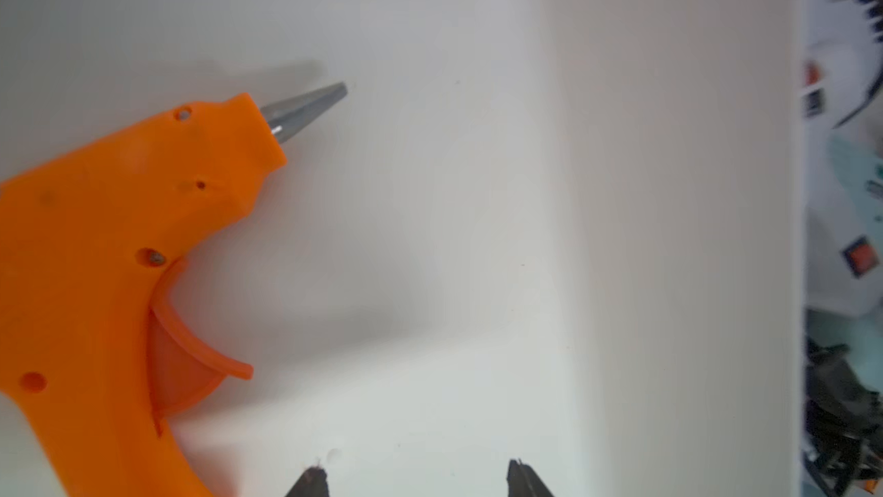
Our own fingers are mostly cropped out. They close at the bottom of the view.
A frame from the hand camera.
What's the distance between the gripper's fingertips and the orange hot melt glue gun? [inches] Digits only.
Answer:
3.7
